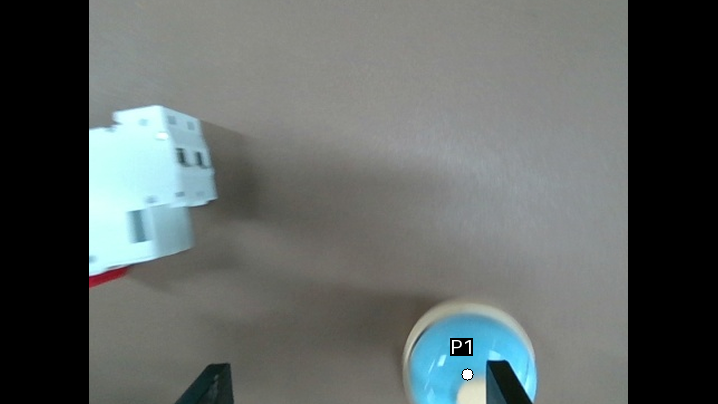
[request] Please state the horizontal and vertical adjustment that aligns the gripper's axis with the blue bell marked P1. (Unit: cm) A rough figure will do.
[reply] Needs 5 centimetres to the right and 1 centimetre down to point at the blue bell marked P1.
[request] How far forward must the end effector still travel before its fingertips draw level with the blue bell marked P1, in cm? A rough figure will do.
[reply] 2 centimetres from the fingertips.
